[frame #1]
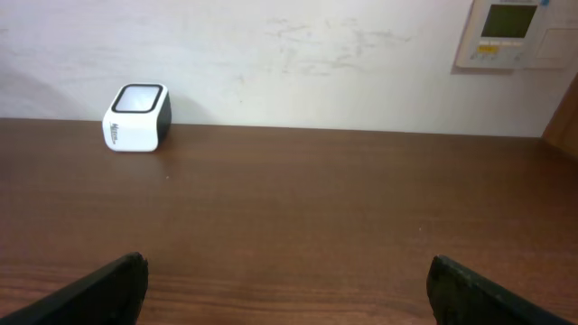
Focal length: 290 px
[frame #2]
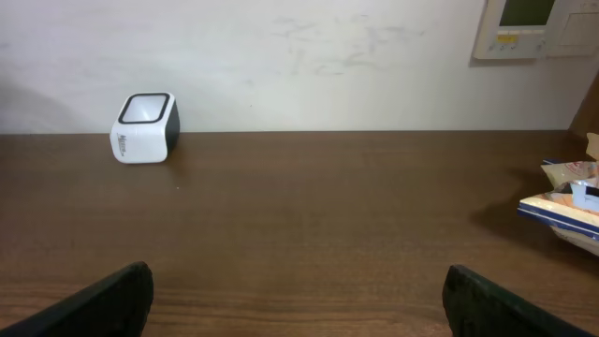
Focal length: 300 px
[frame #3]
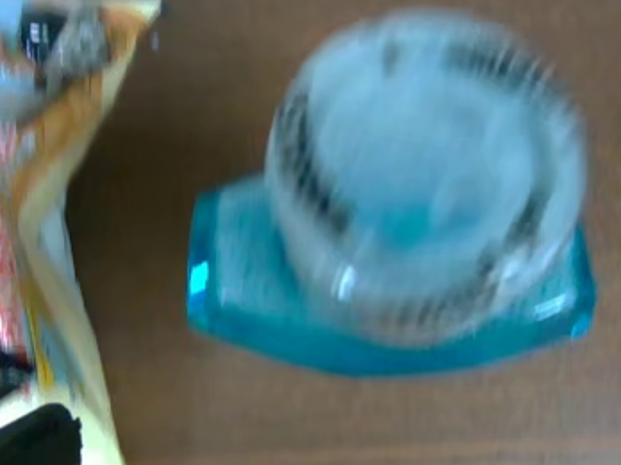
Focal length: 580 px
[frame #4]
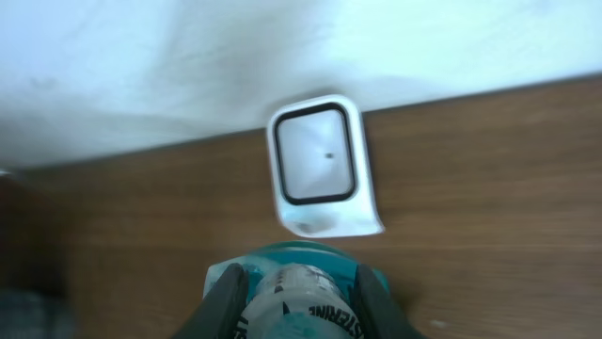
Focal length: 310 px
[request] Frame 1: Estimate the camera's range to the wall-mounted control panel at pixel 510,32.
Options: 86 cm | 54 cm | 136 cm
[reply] 54 cm
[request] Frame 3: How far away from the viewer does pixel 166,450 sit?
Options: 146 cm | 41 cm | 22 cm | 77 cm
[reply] 22 cm
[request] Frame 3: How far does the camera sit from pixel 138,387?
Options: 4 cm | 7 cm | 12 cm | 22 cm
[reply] 22 cm
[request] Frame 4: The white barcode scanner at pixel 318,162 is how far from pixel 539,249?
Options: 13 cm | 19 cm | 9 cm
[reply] 19 cm
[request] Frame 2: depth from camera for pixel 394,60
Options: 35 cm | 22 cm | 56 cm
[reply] 56 cm
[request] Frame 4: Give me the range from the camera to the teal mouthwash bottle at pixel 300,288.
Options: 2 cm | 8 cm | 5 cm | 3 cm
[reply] 8 cm
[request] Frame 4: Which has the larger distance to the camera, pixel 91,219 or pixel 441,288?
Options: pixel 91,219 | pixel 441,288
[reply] pixel 91,219
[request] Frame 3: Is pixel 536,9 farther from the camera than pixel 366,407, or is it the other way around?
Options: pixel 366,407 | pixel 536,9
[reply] pixel 536,9
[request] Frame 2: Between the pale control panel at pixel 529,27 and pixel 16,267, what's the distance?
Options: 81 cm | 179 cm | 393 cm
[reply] 81 cm
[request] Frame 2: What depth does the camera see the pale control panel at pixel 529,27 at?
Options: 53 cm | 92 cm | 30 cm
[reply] 53 cm
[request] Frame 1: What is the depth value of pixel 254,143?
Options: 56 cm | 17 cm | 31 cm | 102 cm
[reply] 56 cm
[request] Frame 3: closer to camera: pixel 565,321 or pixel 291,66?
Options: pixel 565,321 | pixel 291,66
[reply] pixel 565,321
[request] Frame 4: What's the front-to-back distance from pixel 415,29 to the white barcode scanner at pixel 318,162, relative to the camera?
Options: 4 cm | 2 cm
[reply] 4 cm
